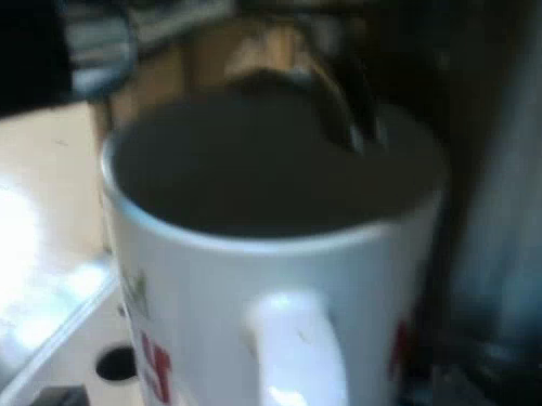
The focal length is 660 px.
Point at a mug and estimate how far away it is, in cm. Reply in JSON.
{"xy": [262, 270], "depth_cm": 13.1}
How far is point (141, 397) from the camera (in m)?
0.22
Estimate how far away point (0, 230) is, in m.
0.38
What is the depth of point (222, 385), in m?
0.15
